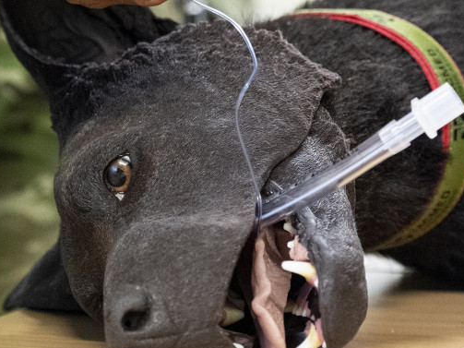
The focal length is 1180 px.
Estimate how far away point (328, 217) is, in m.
0.539
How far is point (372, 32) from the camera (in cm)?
64.9
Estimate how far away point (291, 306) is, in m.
0.557
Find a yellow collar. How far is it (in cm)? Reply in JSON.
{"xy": [451, 133], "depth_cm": 63.1}
